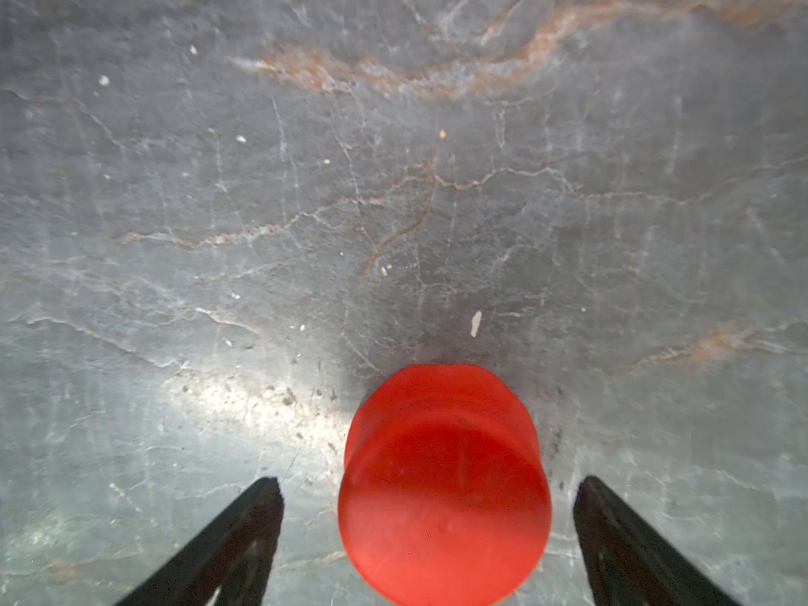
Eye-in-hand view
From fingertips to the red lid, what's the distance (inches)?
0.3 in.
